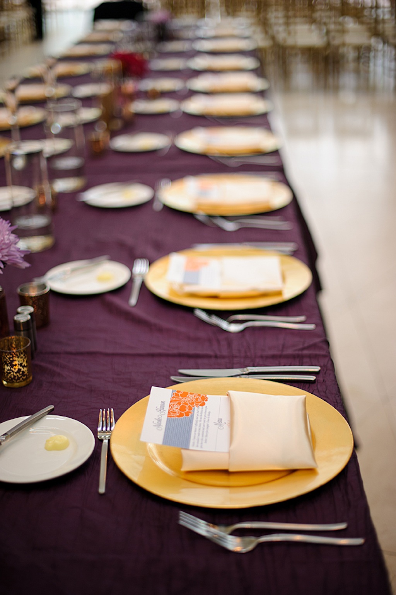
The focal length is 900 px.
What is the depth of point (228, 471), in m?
1.18
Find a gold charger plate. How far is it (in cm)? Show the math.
Location: (226, 483)
Endpoints: (115, 461), (351, 449)
Span in the image = √((351 - 115)² + (461 - 449)²) = 236 px
Actual span ≈ 30.9 cm
Depth = focal length · actual span / span in the image = 900 · 30.9 / 236 = 117.8 cm
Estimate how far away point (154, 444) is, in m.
1.22
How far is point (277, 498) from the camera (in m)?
1.12
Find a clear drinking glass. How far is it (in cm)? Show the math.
Location: (30, 195)
Endpoints: (22, 140), (37, 251)
Span in the image = √((37 - 22)² + (251 - 140)²) = 112 px
Actual span ≈ 23.9 cm
Depth = focal length · actual span / span in the image = 900 · 23.9 / 112 = 192.1 cm
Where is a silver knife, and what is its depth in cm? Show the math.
Location: (253, 376)
Endpoints: (170, 377), (315, 377)
Span in the image = 315 - 170 = 145 px
Actual span ≈ 22.3 cm
Depth = focal length · actual span / span in the image = 900 · 22.3 / 145 = 138.4 cm
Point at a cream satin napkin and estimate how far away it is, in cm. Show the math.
Location: (261, 436)
Endpoints: (183, 461), (308, 420)
Span in the image = √((308 - 183)² + (461 - 420)²) = 132 px
Actual span ≈ 17.5 cm
Depth = focal length · actual span / span in the image = 900 · 17.5 / 132 = 119.3 cm
